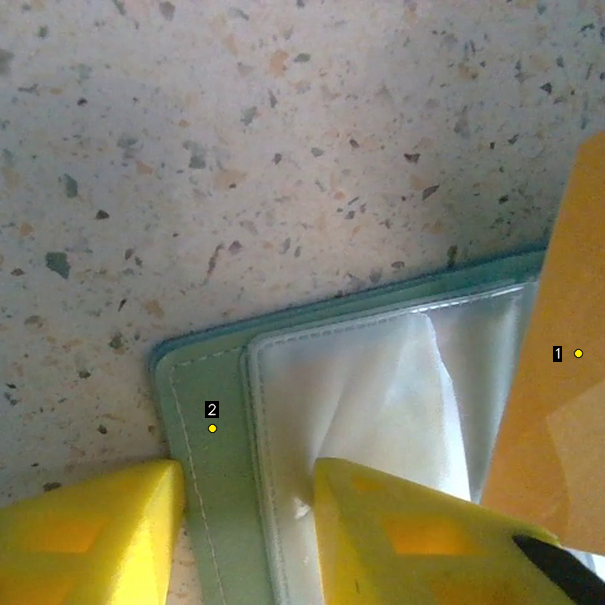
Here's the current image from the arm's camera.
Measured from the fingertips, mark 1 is 0.061m away.
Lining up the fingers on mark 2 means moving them 0.006m to the left and 0.010m up.
